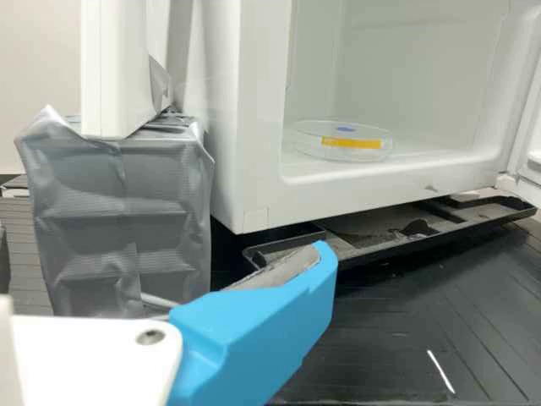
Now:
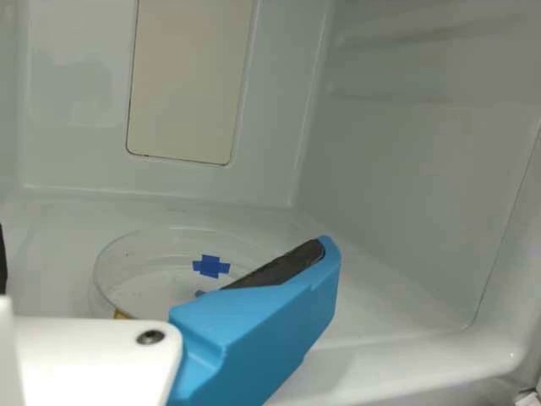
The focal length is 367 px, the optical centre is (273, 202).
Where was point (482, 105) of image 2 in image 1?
[469, 21]
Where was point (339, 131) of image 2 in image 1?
[365, 53]
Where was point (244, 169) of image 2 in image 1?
[296, 91]
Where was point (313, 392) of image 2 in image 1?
[415, 160]
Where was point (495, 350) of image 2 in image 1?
[486, 150]
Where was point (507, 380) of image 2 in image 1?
[493, 162]
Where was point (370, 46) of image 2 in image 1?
out of view
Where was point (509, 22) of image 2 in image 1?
out of view
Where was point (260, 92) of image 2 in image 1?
[305, 31]
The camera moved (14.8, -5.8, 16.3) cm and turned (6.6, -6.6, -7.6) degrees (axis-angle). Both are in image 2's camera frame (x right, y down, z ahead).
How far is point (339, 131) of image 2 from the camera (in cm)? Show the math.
In image 1: (365, 53)
Lens distortion: small
Corrected for the turn = (365, 53) rotated by (-6.6, 6.6, 7.6) degrees = (423, 112)
Parallax in x = 423 - 339 = 84 px
Pixels from centre = 423 - 273 = 150 px
Depth = (focal length * move right - pixels from centre * move ahead) / parallax = (367 * 14.8 - 150 * 16.3) / 84 = (5431.6 - 2445) / 84 = 2986.6 / 84 = 35.6 cm
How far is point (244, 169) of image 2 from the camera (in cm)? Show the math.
In image 1: (296, 91)
Lens distortion: small
Corrected for the turn = (296, 91) rotated by (-6.6, 6.6, 7.6) degrees = (349, 141)
Parallax in x = 349 - 244 = 105 px
Pixels from centre = 349 - 273 = 76 px
Depth = (focal length * move right - pixels from centre * move ahead) / parallax = (367 * 14.8 - 76 * 16.3) / 105 = (5431.6 - 1238.8) / 105 = 4192.8 / 105 = 39.9 cm
